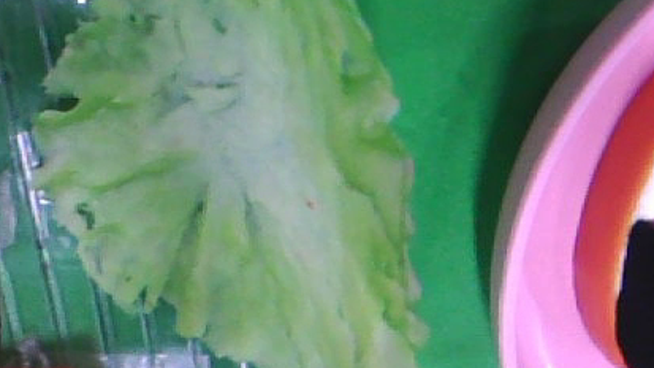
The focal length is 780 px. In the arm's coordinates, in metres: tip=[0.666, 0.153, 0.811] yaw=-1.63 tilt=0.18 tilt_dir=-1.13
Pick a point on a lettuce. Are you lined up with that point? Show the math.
Lettuce: at (227, 168)
Going straight down, the gripper lands at: (266, 158)
Offset right in the image ≈ -0.008 m
Offset up in the image ≈ -0.006 m
Image right, in the arm's axes = (cos(yaw), sin(yaw)) = (cos(-1.63), sin(-1.63)) = (-0.059, -0.998)
Image up, in the arm's axes = (-sin(yaw), cos(yaw)) = (0.998, -0.059)
Move = offset right · image right + offset up · image up = -0.008 · (-0.059, -0.998) + (-0.006) · (0.998, -0.059) = (-0.006, 0.008) m
Goal = tip + move = (0.666, 0.153) + (-0.006, 0.008) = (0.660, 0.161) m
Distance to move = √((-0.006)² + 0.008²) = 0.010 m
Lined up (within 0.02 m)? 0.010 < 0.02, so yes
